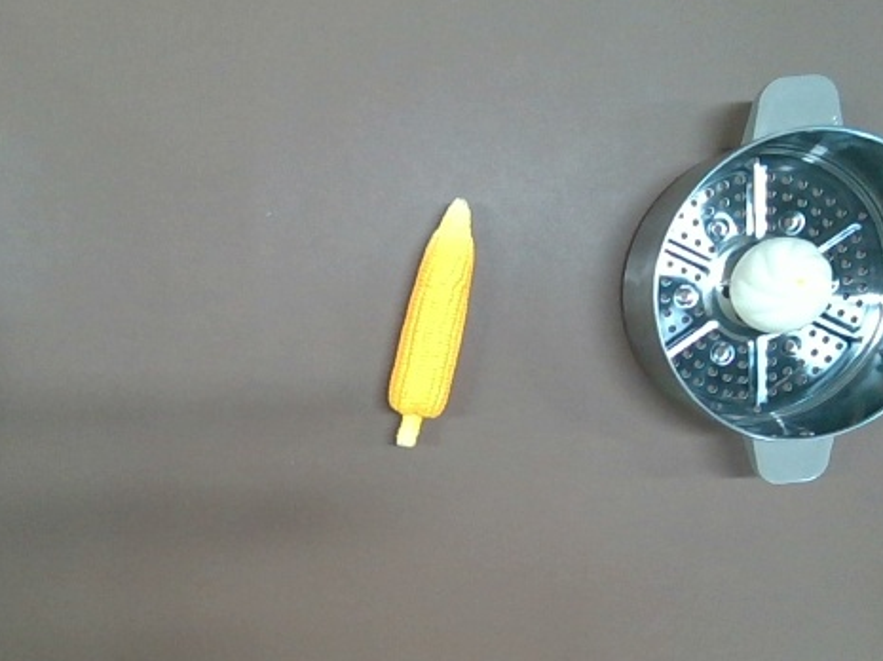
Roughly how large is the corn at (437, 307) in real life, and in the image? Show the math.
Physical span ~ 20.9 cm
Endpoints: (406, 445), (462, 200)
Span in the image = sqrt((462 - 406)**2 + (445 - 200)**2) = 251 px
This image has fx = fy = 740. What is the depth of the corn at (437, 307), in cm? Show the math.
Depth = focal length * physical span / span in the image = 740 * 20.9 / 251 = 61.6 cm
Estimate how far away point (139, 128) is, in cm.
60.9
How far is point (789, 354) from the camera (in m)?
0.635
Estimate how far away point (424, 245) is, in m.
0.628
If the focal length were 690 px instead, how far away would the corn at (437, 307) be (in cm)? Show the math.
Depth = focal length * physical span / span in the image = 690 * 20.9 / 251 = 57.5 cm
